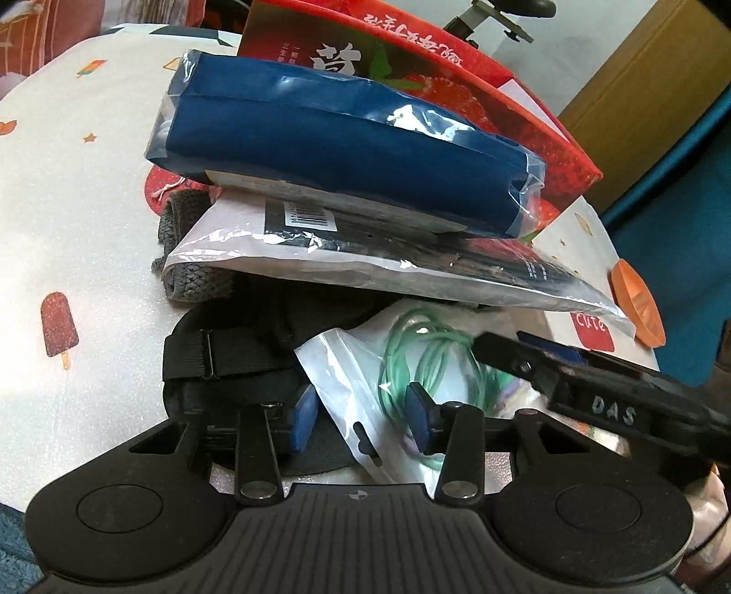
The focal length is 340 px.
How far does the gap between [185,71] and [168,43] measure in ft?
1.287

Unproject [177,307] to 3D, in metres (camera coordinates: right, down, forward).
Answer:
(-0.088, 0.000, 0.149)

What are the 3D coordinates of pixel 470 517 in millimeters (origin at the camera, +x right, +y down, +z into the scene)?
(20, 38, 51)

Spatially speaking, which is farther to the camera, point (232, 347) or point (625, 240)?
point (625, 240)

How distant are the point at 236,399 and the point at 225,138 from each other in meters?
0.097

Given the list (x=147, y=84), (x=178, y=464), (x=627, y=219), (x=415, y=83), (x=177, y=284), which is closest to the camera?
(x=178, y=464)

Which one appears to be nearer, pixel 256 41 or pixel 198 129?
pixel 198 129

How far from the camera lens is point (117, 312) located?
13.2 cm

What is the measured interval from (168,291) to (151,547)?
0.124m

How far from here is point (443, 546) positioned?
0.044 meters

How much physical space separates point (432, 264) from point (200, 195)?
0.113 m

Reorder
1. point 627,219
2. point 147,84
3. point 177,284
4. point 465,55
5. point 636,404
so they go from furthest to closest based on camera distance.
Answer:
1. point 627,219
2. point 465,55
3. point 147,84
4. point 177,284
5. point 636,404

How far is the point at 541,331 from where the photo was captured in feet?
0.881

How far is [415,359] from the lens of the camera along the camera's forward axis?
0.168m

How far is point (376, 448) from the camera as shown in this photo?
14.1 centimetres

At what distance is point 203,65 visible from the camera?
0.072 m

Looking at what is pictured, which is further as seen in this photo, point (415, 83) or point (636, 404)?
point (415, 83)

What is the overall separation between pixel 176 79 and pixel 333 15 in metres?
0.119

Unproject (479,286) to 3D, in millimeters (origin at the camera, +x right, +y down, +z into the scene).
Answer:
(49, -9, 132)

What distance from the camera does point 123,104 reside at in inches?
7.80

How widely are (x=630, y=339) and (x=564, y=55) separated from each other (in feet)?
2.527

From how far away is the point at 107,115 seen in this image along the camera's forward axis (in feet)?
0.610

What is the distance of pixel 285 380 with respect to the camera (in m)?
0.141
